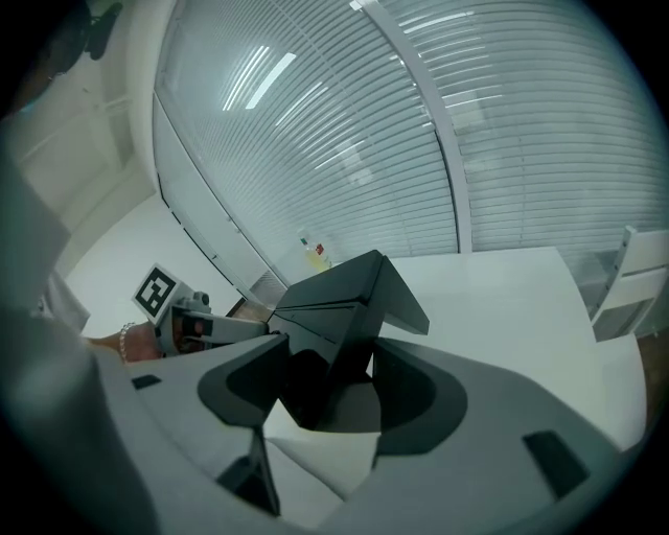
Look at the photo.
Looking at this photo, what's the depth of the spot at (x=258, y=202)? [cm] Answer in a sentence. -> The spot at (x=258, y=202) has a depth from the camera of 67.8 cm.
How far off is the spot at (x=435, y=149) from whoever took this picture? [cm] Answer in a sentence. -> Seen from the camera, the spot at (x=435, y=149) lies at a depth of 28.0 cm.
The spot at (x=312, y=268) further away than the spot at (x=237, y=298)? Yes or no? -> no
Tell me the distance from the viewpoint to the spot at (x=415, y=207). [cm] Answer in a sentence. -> The distance from the camera to the spot at (x=415, y=207) comes out to 40.1 cm.
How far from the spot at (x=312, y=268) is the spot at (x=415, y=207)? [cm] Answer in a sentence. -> Taking depth into account, the spot at (x=415, y=207) and the spot at (x=312, y=268) are 59.5 cm apart.
